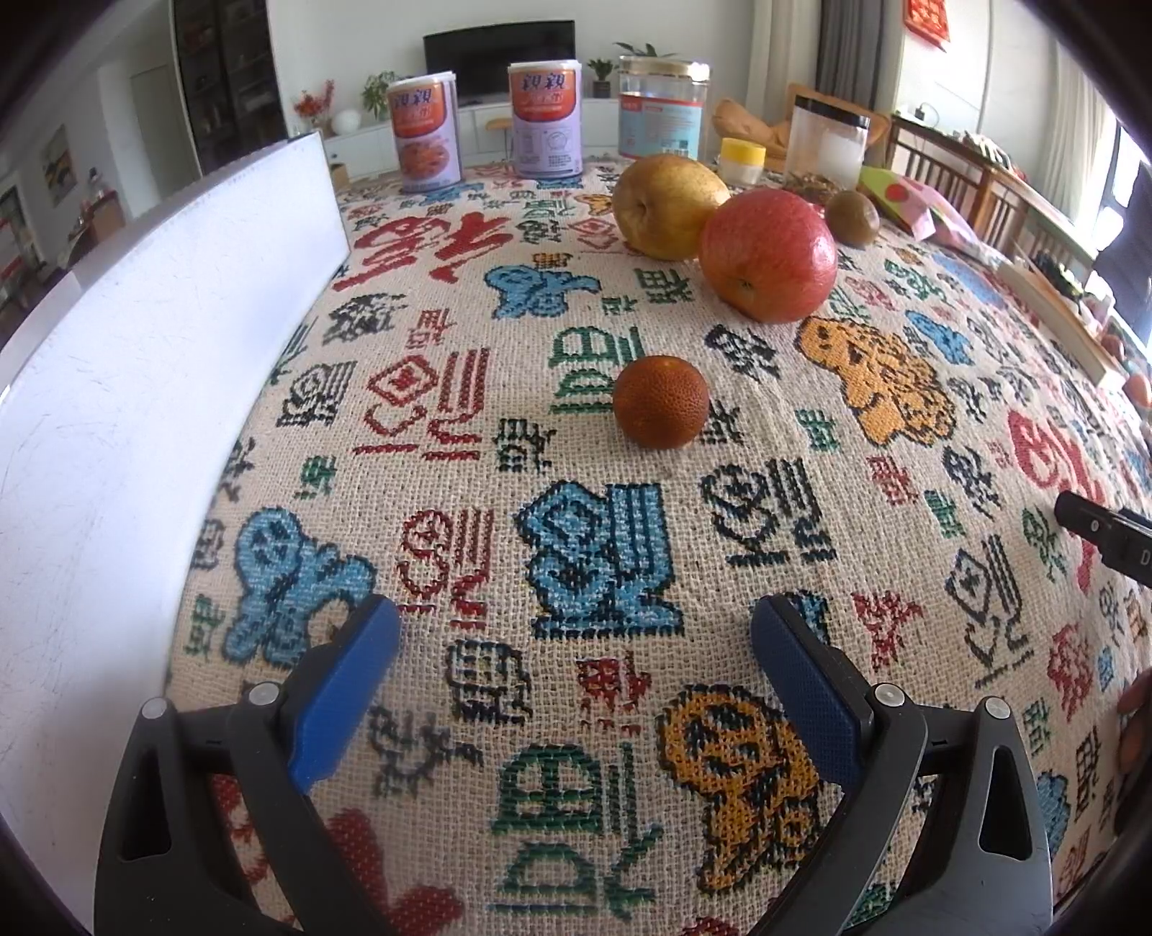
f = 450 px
> Okay, the kiwi versus the small orange fruit at (662, 394): which one's closer to the camera?
The small orange fruit.
> Distance from the red apple at (765, 245) to the small orange fruit at (662, 394)? Spell it out.
Four inches.
> Quick one: is the small orange fruit at (662, 394) under 0.5 inches wide? Answer yes or no.
No.
